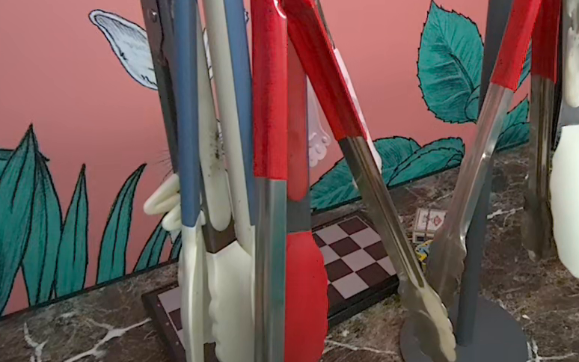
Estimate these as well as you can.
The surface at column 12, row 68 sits 62 centimeters from the camera.
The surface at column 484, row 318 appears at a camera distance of 55 centimeters.
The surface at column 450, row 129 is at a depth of 88 centimeters.
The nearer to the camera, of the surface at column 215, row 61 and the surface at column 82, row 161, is the surface at column 215, row 61.
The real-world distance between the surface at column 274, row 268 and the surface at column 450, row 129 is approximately 71 centimeters.
